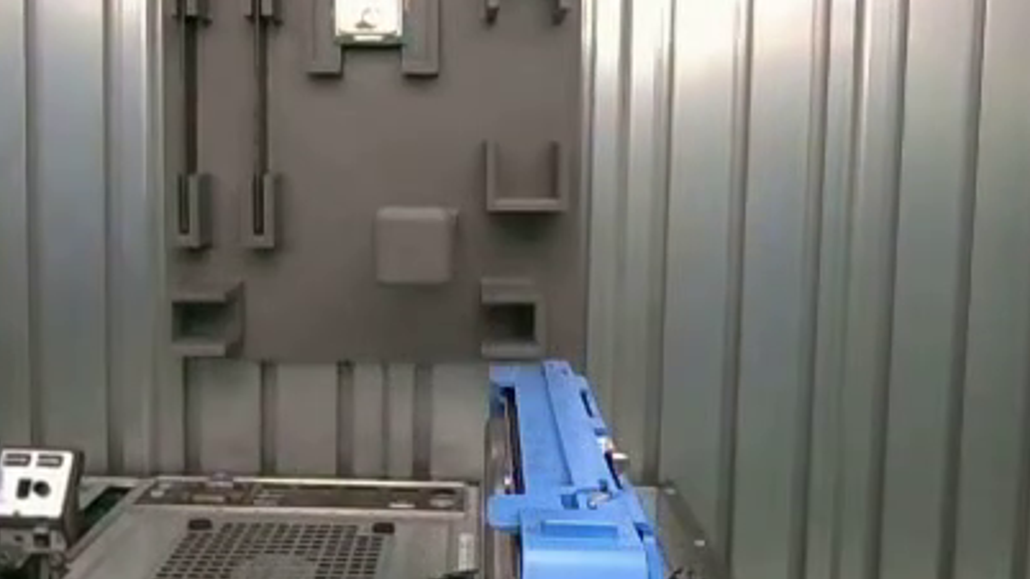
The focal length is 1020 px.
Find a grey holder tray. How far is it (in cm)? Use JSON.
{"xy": [372, 80], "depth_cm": 50.3}
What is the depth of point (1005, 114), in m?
0.518
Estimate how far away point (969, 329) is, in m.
0.525
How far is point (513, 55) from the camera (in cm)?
50.3
